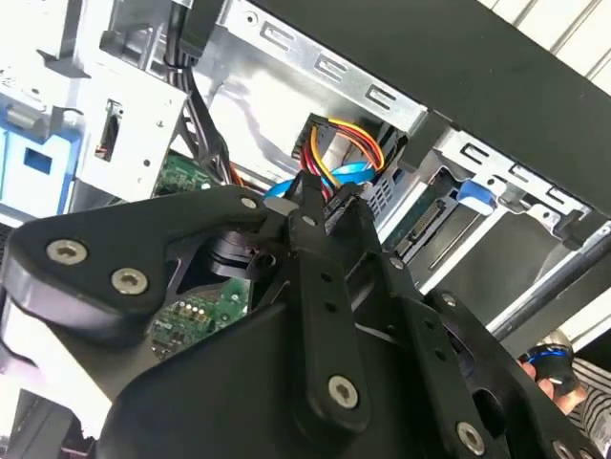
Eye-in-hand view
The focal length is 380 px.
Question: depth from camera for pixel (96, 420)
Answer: Pixel (96, 420) is at a depth of 0.061 meters.

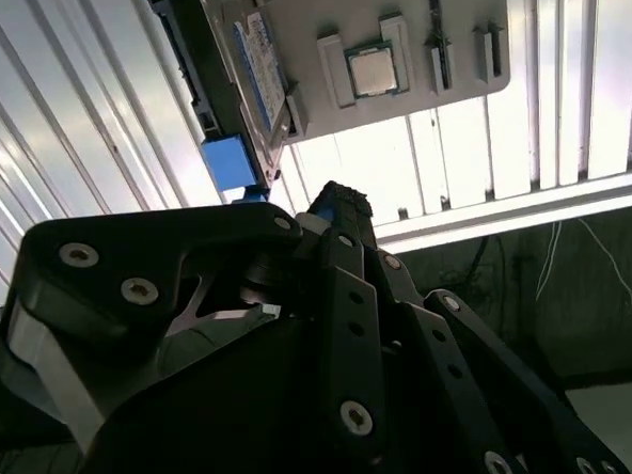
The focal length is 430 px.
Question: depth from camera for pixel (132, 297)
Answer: Pixel (132, 297) is at a depth of 0.070 meters.

